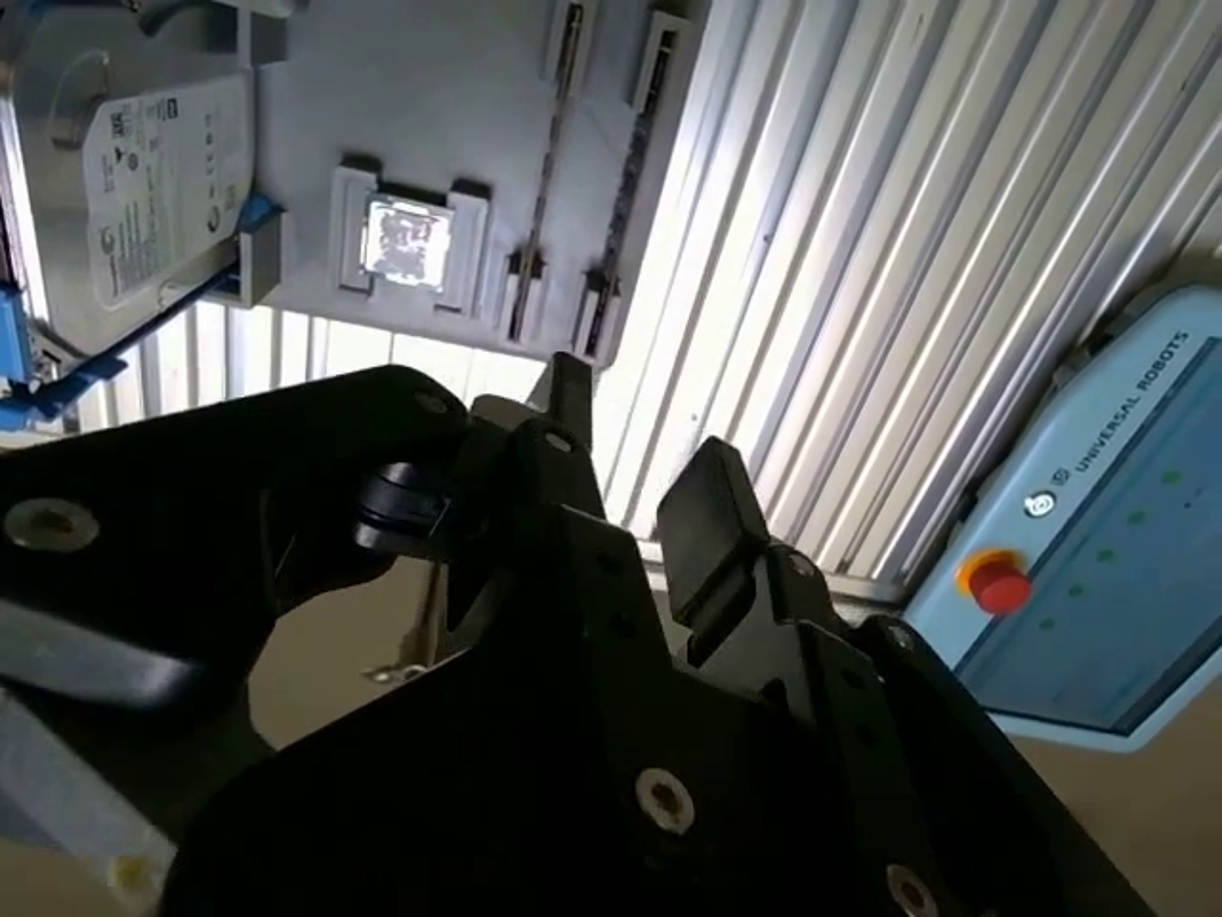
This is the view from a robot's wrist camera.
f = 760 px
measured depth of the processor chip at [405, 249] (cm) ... 32.6
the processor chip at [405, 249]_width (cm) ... 3.5
